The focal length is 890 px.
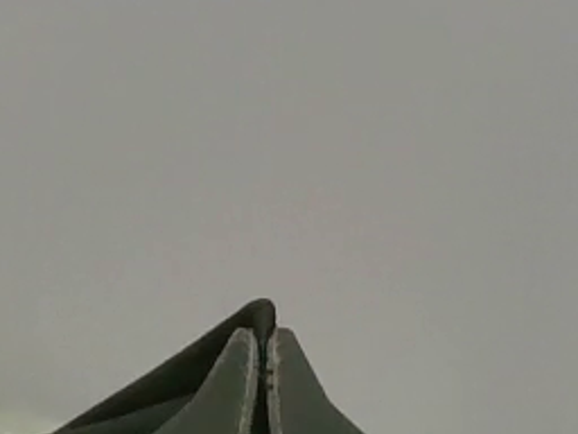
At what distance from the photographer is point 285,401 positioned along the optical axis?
108 mm

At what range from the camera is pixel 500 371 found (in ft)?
2.75

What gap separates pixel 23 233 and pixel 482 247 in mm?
417

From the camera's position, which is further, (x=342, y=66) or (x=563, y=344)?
(x=563, y=344)

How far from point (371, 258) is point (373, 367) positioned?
12.1cm

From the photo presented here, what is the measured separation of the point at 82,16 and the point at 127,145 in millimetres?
115

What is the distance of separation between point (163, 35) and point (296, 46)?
0.11 meters

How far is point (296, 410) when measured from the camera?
0.343 feet

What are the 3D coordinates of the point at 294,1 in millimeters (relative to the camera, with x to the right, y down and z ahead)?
(4, -166, 688)

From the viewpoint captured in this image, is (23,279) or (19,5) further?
(23,279)

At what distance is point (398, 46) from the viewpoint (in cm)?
69.7

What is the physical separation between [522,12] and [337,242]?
0.25 meters

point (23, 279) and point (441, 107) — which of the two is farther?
point (23, 279)

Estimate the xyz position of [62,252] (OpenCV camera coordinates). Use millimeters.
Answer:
(-212, 33, 824)

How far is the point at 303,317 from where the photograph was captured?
83.0cm

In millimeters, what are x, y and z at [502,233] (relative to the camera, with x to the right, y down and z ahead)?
(183, 15, 767)

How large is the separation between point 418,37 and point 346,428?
62.1 cm

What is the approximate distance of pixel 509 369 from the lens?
2.744 ft

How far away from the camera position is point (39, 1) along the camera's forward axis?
0.71 m

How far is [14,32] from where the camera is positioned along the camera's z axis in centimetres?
72.4

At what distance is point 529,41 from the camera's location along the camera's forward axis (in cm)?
68.5
